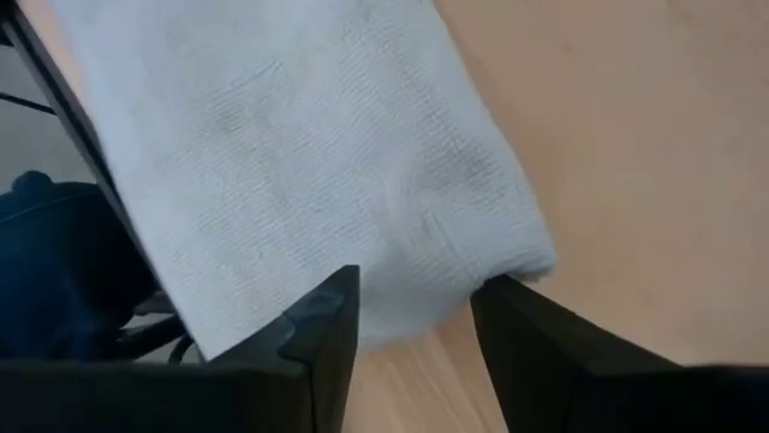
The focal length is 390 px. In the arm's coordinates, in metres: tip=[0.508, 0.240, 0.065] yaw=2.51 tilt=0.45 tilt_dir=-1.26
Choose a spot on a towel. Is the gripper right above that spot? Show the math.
Towel: pixel (505, 260)
Spot straight below the gripper: (462, 242)
Offset right in the image ≈ 0.021 m
Offset up in the image ≈ 0.005 m, after correcting for the viewing angle (in raw pixels, the point is below the landing spot)
Image right, in the arm's axes = (cos(yaw), sin(yaw)) = (cos(2.51), sin(2.51)) = (-0.807, 0.590)
Image up, in the arm's axes = (-sin(yaw), cos(yaw)) = (-0.590, -0.807)
Move = offset right × image right + offset up × image up = 0.021 × (-0.807, 0.590) + 0.005 × (-0.590, -0.807) = (-0.020, 0.008) m
Target = tip + move = (0.508, 0.240) + (-0.020, 0.008) = (0.488, 0.248) m
Distance to move = √((-0.020)² + 0.008²) = 0.022 m
Lined up (within 0.02 m)? 0.022 ≥ 0.02, so no
